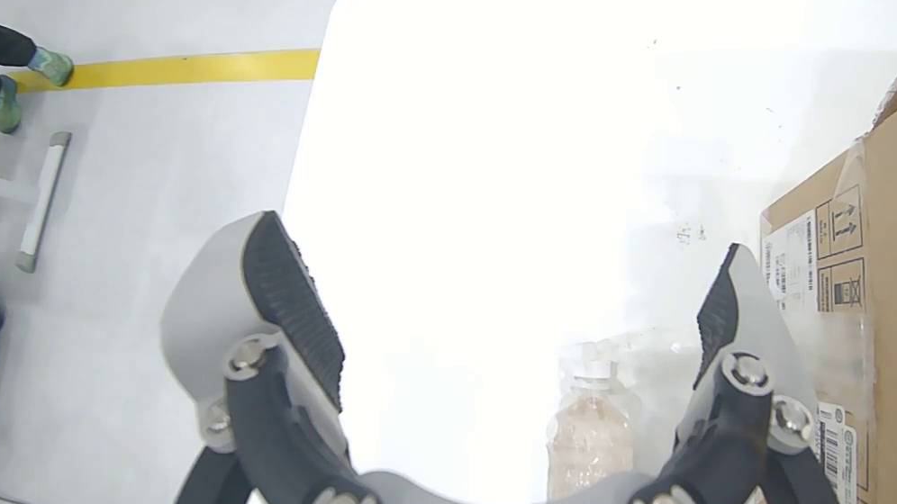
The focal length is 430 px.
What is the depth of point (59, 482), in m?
1.116
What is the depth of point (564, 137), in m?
0.417
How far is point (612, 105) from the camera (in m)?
0.417
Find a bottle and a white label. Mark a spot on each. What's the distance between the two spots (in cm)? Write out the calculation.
Bottle: at (591, 445), depth: about 32.0 cm
White label: at (787, 251), depth: about 29.7 cm
Offset across the image: about 19.8 cm
Depth offset = 32.0 - 29.7 = 2.3 cm
Distance = sqrt(offset across the image^2 + depth offset^2) = sqrt(19.8^2 + 2.3^2) = 19.9 cm
